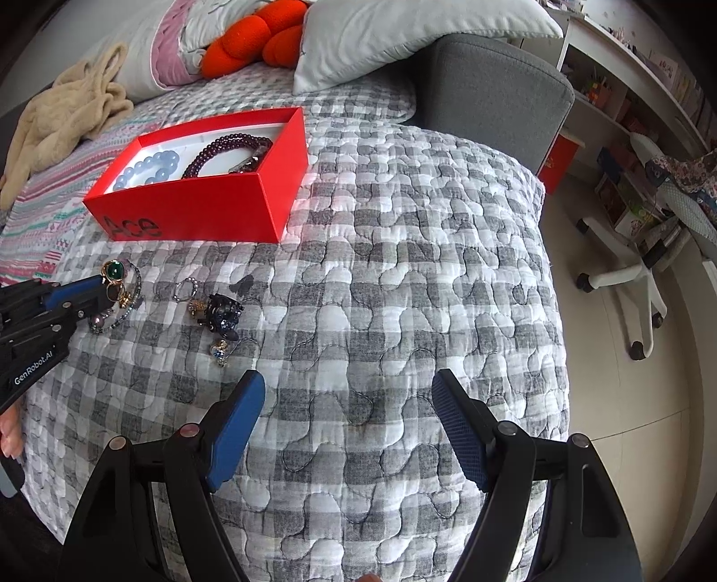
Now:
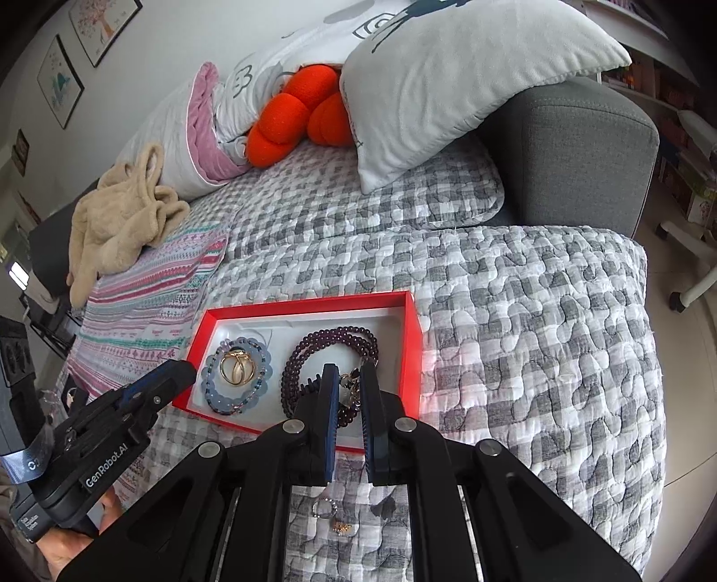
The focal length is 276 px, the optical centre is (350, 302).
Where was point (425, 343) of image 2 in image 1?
[309, 169]
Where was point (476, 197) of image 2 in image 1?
[388, 108]
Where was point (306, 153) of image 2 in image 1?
[254, 70]
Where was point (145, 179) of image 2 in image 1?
[102, 74]
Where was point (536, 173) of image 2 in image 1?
[442, 92]
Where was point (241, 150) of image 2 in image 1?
[197, 60]
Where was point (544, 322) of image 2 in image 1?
[419, 171]
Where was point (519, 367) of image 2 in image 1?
[389, 192]
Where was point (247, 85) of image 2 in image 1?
[224, 5]
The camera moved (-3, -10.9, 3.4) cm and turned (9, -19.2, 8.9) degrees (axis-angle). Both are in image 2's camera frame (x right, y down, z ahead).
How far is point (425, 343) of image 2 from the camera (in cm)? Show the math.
In image 1: (309, 169)
Lens distortion: too large to triangulate
Depth by eye ≈ 19.9 cm
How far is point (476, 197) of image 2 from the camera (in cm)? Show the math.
In image 1: (388, 108)
Lens distortion: too large to triangulate
Depth by eye ≈ 29.4 cm
